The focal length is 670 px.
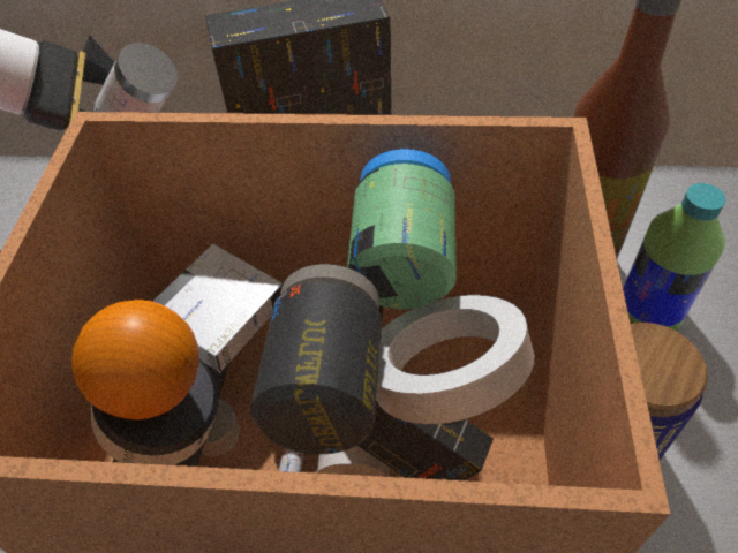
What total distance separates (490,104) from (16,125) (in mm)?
821

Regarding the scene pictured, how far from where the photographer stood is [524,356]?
0.415 meters

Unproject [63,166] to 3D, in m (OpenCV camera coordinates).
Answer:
(-0.228, -0.082, 0.499)

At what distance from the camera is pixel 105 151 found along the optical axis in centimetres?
55.3

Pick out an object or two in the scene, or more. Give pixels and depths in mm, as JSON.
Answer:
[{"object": "bottle", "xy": [137, 81], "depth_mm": 643}, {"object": "jar", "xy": [405, 228], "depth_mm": 445}]

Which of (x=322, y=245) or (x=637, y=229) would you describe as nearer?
(x=322, y=245)

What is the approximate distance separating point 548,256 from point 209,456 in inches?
13.43

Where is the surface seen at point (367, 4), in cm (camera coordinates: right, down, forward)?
(-0.1, -24.7, 60.8)

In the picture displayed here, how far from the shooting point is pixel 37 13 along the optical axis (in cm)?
100.2

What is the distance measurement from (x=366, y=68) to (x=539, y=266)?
9.67 inches

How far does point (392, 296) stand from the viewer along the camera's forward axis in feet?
1.572

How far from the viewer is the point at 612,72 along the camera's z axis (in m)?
0.526

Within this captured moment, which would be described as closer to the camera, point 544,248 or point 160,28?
point 544,248

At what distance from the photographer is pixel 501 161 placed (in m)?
0.533

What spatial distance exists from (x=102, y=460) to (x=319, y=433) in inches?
11.18

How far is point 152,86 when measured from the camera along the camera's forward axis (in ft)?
2.134

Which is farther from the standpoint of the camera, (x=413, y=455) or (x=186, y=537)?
(x=413, y=455)

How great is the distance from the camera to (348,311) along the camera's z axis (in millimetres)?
402
